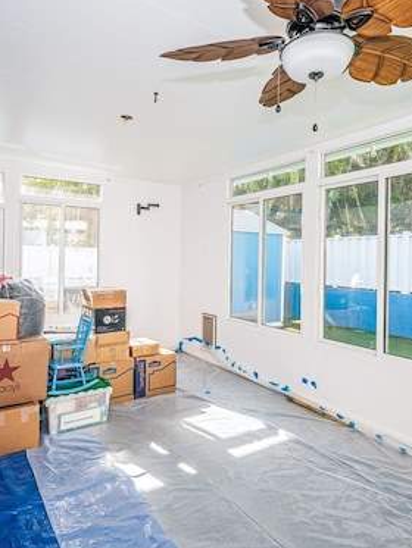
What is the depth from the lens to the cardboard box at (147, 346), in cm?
387.5
